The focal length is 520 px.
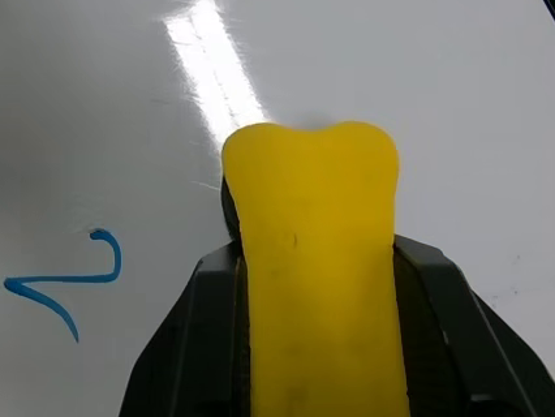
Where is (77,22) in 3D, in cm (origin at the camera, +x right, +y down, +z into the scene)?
(-5.1, -4.7, 12.8)

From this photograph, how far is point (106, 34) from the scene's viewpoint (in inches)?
5.06

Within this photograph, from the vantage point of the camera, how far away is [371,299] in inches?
3.33

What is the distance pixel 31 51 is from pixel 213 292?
8.8 centimetres

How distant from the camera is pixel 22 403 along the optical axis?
0.11m

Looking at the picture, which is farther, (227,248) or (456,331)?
(227,248)

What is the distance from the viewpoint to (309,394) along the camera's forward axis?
77 mm

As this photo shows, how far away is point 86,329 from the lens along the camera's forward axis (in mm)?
115

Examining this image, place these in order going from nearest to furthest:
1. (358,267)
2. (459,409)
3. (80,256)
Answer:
1. (459,409)
2. (358,267)
3. (80,256)

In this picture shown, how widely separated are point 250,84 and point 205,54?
0.01m

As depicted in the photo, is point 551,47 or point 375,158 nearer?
point 375,158

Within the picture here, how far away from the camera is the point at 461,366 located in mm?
64

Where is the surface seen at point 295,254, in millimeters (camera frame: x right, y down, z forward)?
(3, 8, 87)

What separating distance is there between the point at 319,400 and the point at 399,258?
27 millimetres

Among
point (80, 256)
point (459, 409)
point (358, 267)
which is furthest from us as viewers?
point (80, 256)

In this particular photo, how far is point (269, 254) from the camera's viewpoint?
0.09 metres

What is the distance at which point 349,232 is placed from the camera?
0.294ft

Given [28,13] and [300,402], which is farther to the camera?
[28,13]

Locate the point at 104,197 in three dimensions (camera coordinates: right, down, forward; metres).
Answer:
(-0.041, -0.003, 0.121)

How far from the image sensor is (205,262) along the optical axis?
0.09 metres

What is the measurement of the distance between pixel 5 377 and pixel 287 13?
0.11 m

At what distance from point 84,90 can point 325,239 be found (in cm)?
7.5

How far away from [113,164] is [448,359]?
89 millimetres
